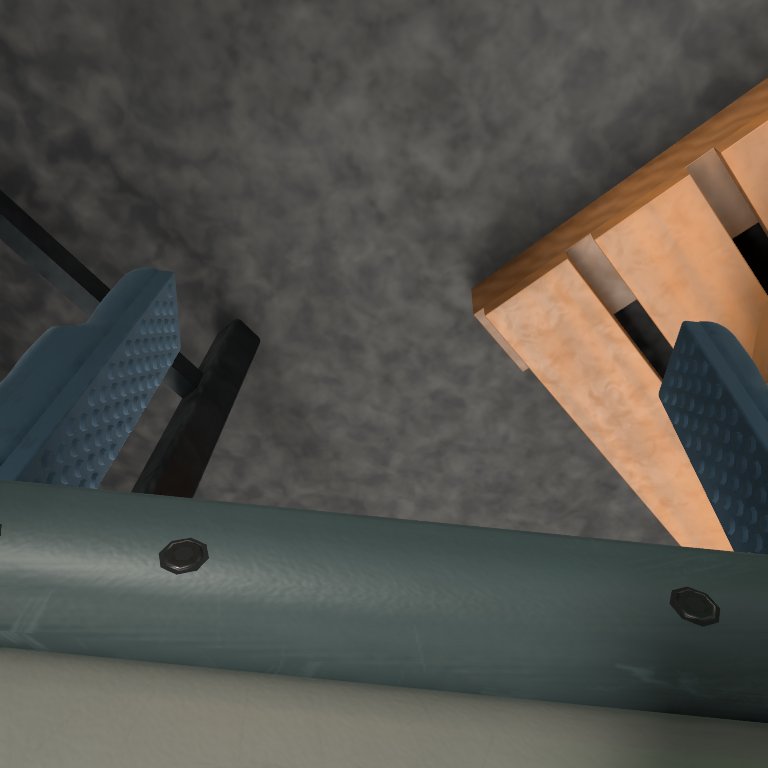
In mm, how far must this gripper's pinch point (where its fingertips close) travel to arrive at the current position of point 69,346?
74

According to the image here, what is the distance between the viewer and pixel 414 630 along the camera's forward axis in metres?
0.066

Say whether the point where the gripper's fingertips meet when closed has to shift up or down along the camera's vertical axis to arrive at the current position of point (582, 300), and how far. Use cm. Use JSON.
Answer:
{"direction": "up", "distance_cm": 10.6}

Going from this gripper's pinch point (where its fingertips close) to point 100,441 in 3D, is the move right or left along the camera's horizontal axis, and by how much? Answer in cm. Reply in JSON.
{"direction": "left", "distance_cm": 5.8}

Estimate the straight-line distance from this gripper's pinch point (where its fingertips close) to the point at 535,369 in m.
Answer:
0.937

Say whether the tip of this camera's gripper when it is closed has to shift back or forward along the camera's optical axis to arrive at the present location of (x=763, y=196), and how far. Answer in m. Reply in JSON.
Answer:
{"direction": "forward", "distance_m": 0.756}

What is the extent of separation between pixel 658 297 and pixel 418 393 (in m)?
0.445

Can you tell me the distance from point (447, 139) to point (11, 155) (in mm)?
660

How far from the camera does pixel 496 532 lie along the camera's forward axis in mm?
77

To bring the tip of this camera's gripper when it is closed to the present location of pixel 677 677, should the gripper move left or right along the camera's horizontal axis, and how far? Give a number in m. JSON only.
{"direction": "right", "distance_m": 0.017}

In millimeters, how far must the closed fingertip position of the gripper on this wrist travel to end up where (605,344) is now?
937

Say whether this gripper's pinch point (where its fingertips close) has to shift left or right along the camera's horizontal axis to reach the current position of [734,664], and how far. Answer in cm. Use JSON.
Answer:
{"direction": "right", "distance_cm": 2.3}

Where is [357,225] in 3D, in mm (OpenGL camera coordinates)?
(-41, 246, -1122)

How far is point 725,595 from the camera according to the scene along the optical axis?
7.2 centimetres

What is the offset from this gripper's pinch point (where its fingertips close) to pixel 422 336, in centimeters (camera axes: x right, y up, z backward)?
(5.6, 6.9, -105.5)

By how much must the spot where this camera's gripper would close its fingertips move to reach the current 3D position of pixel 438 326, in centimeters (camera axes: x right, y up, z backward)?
(8.2, 8.5, -104.3)

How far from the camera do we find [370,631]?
2.57 inches

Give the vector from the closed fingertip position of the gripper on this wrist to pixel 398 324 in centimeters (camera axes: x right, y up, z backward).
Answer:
(1.5, 8.8, -104.6)

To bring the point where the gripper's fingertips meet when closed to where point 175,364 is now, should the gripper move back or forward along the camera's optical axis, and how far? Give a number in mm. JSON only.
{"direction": "forward", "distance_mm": 876}

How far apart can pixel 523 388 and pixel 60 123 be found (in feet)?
2.770
